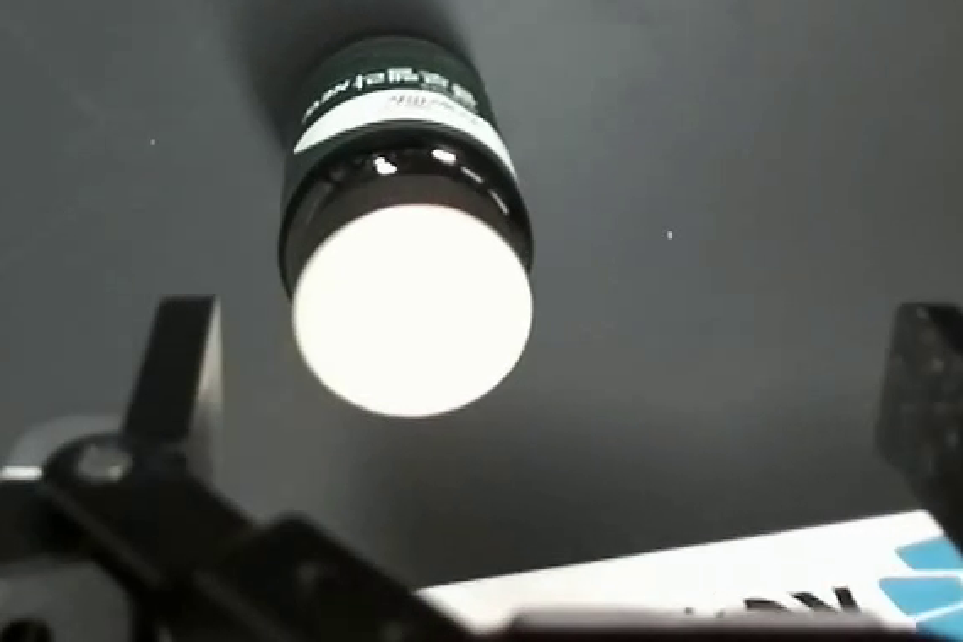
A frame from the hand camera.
I need the width of the bottle seen at 408,222. Answer: about 5.9 cm
